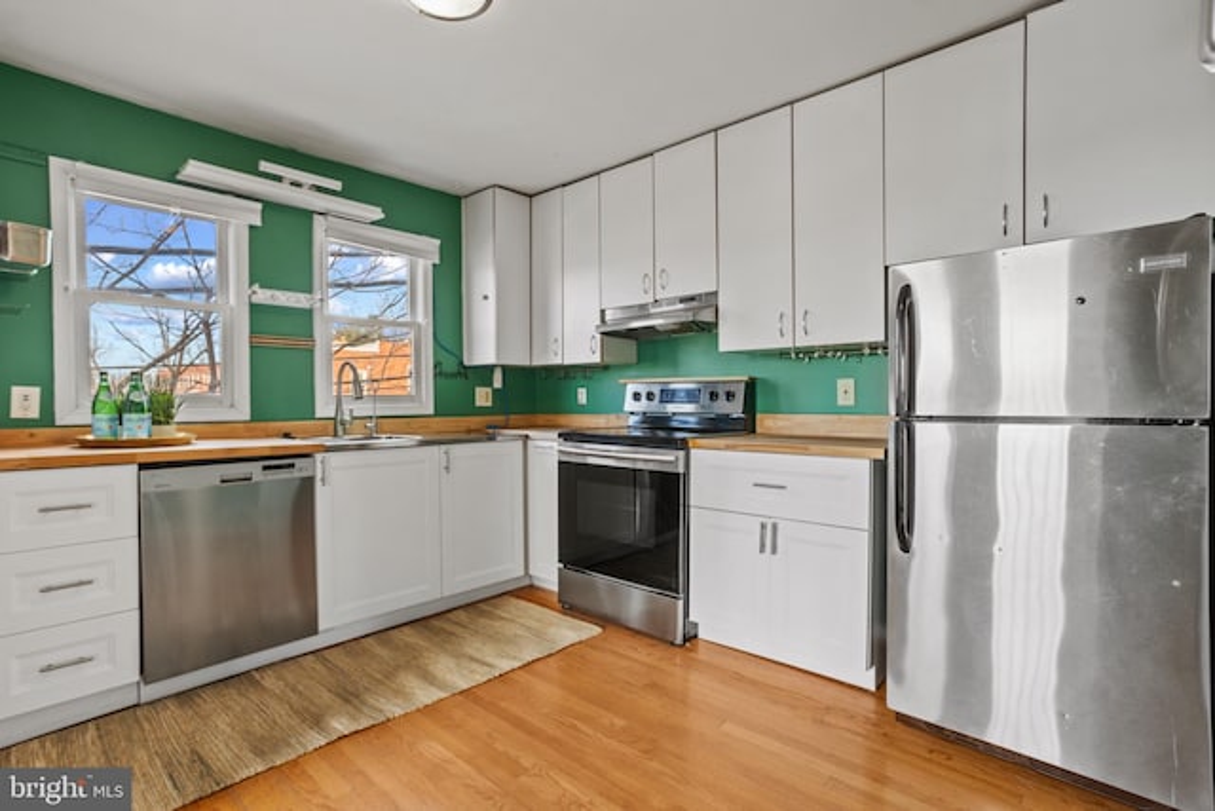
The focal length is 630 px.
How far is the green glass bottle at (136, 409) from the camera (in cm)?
251.5
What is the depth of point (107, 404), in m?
2.43
